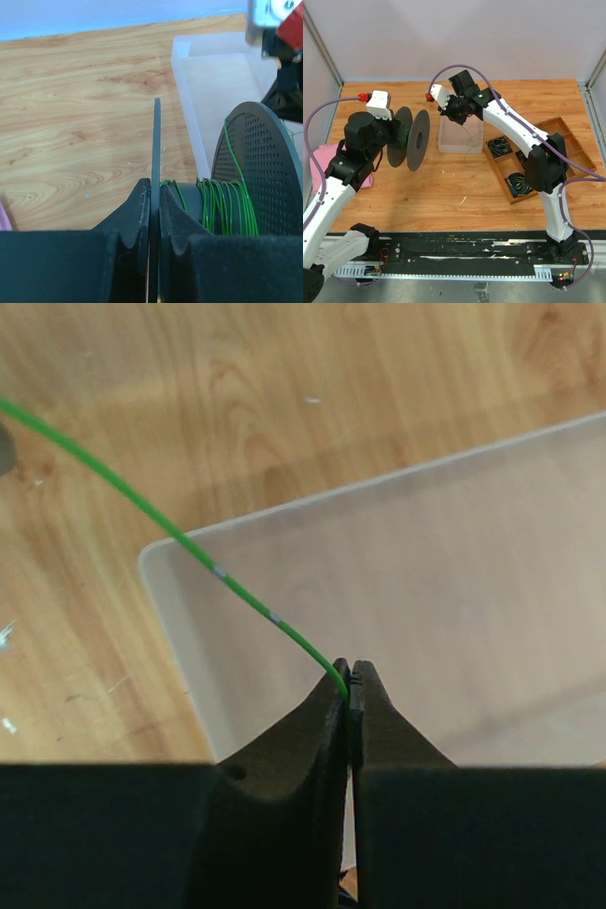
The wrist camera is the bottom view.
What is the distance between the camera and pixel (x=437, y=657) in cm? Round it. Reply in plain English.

It's 30 cm away.

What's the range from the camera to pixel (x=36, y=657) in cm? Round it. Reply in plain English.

That's 28 cm.

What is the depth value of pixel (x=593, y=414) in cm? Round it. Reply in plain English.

Looks like 29 cm.

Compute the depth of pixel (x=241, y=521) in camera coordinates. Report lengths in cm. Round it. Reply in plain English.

That's 28 cm.

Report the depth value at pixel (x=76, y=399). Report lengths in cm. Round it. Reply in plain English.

The depth is 27 cm.

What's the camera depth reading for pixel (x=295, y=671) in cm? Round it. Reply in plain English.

It's roughly 30 cm from the lens.

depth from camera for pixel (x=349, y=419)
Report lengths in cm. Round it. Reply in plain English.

It's about 28 cm away.

